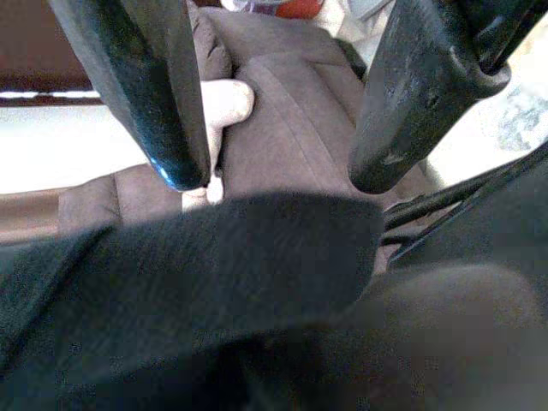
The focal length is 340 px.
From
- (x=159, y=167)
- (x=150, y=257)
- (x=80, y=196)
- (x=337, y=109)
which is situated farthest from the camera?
(x=80, y=196)

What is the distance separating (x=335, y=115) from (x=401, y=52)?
2.084 feet

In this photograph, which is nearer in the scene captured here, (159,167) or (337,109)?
(159,167)

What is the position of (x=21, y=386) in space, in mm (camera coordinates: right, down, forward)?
(-43, 30, 58)

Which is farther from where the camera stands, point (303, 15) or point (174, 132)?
point (303, 15)

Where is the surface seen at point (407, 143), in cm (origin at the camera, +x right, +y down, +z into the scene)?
(2.9, -1.4, 7.5)

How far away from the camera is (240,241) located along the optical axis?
0.198 ft

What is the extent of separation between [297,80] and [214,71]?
17.7 cm

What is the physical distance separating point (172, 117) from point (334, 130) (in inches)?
24.27

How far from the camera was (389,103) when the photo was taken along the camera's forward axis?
7.5cm

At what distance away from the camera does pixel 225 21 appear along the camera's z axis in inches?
30.41

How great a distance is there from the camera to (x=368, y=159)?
9.3 cm

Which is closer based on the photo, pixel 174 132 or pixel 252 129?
pixel 174 132

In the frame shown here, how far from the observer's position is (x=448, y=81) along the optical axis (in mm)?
59

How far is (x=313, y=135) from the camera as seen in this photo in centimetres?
63.9

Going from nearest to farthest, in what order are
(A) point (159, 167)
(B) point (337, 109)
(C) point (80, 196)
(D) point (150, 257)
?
(D) point (150, 257) → (A) point (159, 167) → (B) point (337, 109) → (C) point (80, 196)

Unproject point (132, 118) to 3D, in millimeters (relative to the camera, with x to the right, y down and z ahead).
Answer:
(-28, -17, 66)

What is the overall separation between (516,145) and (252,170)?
0.534m

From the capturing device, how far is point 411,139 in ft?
0.241

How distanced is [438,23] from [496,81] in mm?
14

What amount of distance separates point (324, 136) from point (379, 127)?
57.6 cm

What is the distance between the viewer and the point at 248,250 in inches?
2.38

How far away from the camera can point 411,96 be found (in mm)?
67
